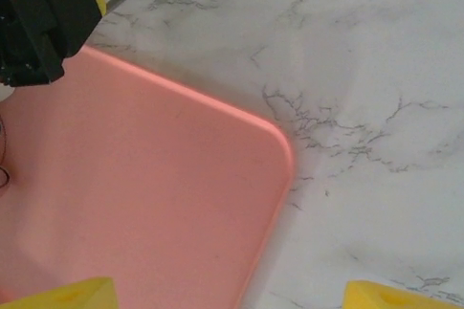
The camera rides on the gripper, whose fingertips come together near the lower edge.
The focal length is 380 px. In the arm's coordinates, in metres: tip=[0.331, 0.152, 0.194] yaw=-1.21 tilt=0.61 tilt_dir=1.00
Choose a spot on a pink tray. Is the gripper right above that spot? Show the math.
Pink tray: at (149, 185)
Where the gripper would land: (330, 216)
Error right in the image ~ -0.145 m
Error up in the image ~ 0.019 m
Image right, in the arm's axes = (cos(yaw), sin(yaw)) = (cos(-1.21), sin(-1.21)) = (0.353, -0.936)
Image up, in the arm's axes = (-sin(yaw), cos(yaw)) = (0.936, 0.353)
Move = error right * image right + error up * image up = -0.145 * (0.353, -0.936) + 0.019 * (0.936, 0.353) = (-0.033, 0.142) m
Target = tip + move = (0.331, 0.152) + (-0.033, 0.142) = (0.298, 0.294) m
Length of the move = sqrt((-0.033)**2 + 0.142**2) = 0.146 m
Lined up (within 0.02 m)? 0.146 >= 0.02, so no
